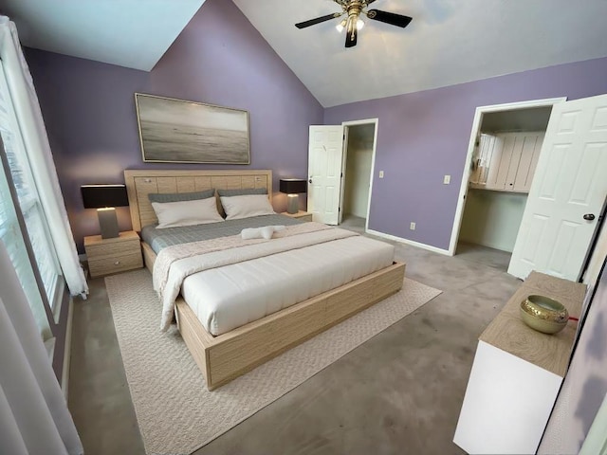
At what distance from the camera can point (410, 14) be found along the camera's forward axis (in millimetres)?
2617

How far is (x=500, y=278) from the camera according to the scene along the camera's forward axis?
2.91m

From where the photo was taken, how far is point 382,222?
4.43 m

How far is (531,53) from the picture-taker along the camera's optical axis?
99.7 inches

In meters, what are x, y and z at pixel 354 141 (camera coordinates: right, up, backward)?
(1.23, 2.07, -5.88)

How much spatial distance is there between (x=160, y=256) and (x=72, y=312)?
88 cm

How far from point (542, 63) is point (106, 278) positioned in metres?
5.20

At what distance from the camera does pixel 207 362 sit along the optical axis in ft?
4.32

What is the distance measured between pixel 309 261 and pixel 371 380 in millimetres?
878

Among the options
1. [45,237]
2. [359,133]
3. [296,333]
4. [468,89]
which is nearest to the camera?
[296,333]

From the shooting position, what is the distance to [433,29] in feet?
8.80

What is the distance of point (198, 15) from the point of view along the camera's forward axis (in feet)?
10.2

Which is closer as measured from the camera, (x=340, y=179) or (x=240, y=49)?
(x=240, y=49)

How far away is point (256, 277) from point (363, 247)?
1.08 meters

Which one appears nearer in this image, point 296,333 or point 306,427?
point 306,427

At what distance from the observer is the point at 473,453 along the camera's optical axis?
1029mm

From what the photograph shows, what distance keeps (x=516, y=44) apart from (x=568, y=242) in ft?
6.91

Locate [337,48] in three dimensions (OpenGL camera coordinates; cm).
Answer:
(47, 251, -342)

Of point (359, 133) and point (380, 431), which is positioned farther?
point (359, 133)

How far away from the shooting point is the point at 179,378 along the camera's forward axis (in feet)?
4.82

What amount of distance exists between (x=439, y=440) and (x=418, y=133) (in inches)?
146

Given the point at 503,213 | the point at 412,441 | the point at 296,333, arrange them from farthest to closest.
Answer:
the point at 503,213 → the point at 296,333 → the point at 412,441

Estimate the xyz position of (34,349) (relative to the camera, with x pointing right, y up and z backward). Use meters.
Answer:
(-0.89, -0.40, -0.81)
